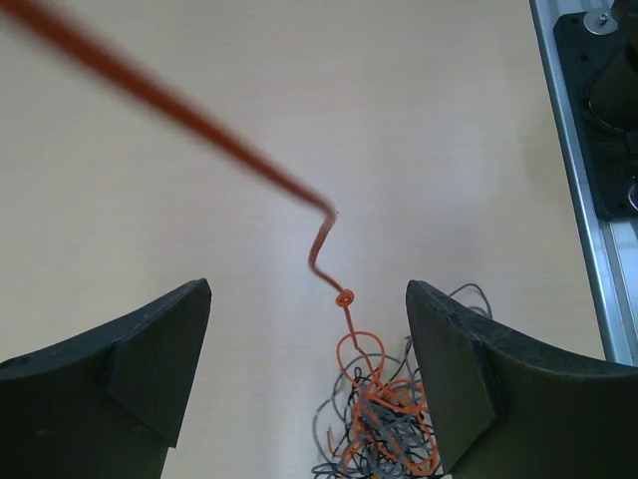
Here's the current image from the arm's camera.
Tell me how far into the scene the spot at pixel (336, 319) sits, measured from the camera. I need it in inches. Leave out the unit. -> 12.2
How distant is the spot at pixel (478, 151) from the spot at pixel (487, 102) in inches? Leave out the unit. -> 2.0
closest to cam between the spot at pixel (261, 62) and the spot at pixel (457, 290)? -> spot at pixel (457, 290)
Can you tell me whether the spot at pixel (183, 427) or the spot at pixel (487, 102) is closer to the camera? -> spot at pixel (183, 427)
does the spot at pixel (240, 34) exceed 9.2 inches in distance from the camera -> yes
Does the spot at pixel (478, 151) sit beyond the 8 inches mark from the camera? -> yes
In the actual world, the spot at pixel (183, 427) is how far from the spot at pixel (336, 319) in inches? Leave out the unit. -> 5.7
